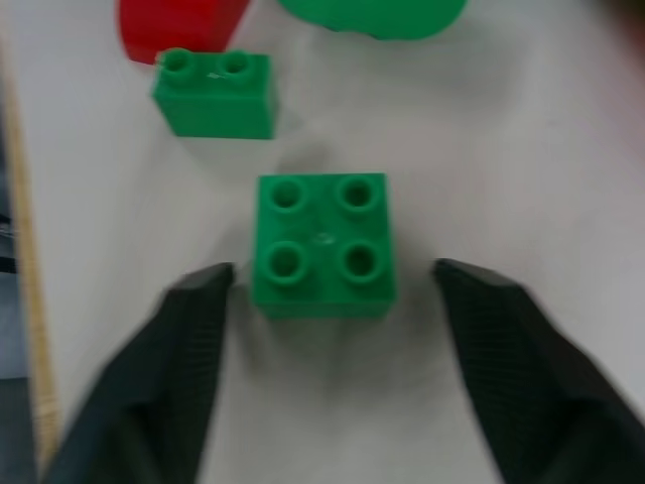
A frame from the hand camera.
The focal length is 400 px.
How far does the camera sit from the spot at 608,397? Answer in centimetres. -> Its depth is about 6.2 centimetres.
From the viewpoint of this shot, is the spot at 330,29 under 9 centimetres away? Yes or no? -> No.
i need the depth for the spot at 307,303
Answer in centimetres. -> Looks like 8.5 centimetres.
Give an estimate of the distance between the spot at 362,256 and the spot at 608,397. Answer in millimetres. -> Close to 49 millimetres.
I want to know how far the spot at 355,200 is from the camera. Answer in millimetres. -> That's 95 millimetres.
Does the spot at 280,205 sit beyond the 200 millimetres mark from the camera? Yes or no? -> No.
